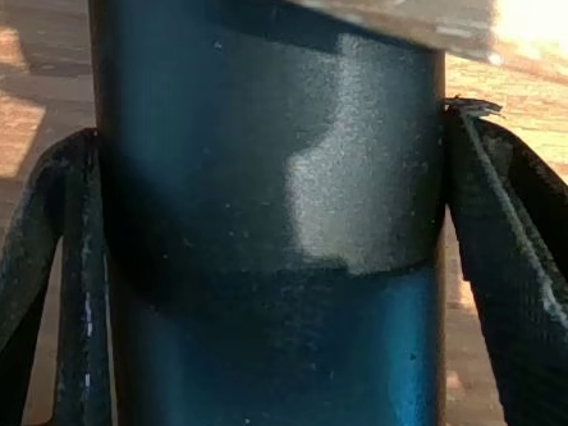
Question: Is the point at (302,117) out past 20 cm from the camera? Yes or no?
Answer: no

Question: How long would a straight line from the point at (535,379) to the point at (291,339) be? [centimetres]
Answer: 2.7

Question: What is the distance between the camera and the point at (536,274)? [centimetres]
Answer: 9.0

